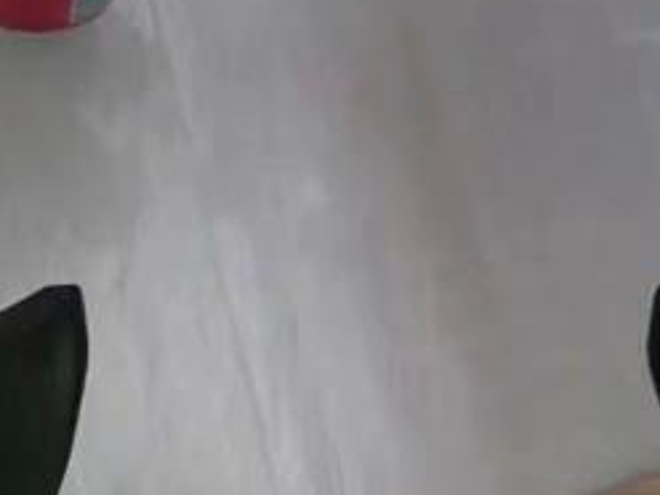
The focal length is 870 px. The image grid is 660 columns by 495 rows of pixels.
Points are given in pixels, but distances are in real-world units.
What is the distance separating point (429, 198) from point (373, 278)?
0.149 feet

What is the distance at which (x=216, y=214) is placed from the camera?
33.0 centimetres

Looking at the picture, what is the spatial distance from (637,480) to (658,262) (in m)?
0.098

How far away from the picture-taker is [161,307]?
0.312m

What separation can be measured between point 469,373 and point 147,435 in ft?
0.421

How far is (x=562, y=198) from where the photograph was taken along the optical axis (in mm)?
388

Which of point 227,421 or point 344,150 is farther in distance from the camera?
point 344,150

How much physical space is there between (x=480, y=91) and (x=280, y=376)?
16.2 centimetres

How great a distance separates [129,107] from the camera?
1.083ft

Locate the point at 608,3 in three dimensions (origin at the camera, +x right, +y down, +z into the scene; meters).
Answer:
(0.141, -0.124, 0.435)

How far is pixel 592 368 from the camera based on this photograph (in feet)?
1.207

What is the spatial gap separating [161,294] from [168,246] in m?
0.019

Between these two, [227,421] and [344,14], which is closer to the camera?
[227,421]

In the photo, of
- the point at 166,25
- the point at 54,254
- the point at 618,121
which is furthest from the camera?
the point at 618,121

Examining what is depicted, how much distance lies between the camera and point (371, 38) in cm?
37.8

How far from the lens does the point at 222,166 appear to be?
336 millimetres

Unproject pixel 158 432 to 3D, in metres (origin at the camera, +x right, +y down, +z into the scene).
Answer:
(-0.060, 0.063, 0.300)

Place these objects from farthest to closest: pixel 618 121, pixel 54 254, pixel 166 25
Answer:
pixel 618 121 → pixel 166 25 → pixel 54 254

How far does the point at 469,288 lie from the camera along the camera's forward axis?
1.177 ft

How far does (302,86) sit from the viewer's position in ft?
1.179

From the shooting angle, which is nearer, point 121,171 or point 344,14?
point 121,171

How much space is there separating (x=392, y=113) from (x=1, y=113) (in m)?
0.160

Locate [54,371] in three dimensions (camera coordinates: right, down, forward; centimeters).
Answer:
(-2.9, 1.3, 9.1)
